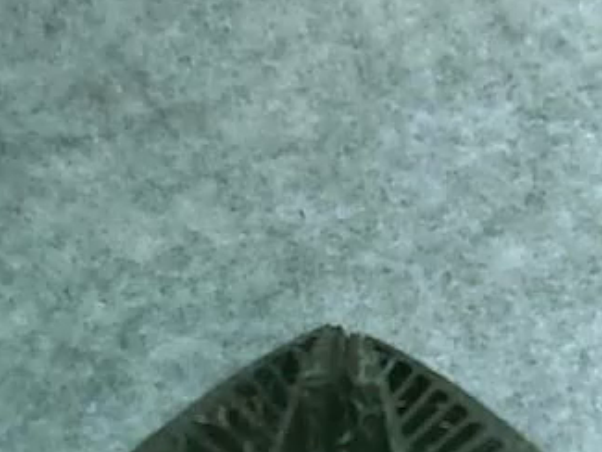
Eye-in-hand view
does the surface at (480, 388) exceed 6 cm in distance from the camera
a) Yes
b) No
a

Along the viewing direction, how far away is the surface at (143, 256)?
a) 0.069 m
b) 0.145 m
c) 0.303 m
b

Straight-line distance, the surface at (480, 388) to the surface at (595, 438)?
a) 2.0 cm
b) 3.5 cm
a

